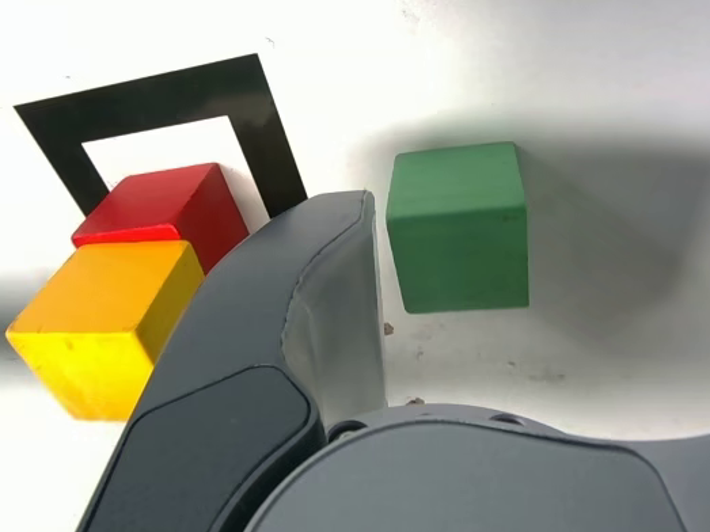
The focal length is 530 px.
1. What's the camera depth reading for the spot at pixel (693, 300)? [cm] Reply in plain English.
Looks like 20.4cm.
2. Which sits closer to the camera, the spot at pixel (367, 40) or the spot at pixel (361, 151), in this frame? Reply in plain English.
It looks like the spot at pixel (367, 40) is nearer.
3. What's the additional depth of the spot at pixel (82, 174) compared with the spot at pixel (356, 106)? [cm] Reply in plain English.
The spot at pixel (82, 174) is 3.4cm farther back.
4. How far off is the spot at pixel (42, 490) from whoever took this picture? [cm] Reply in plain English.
Depth: 40.3cm.
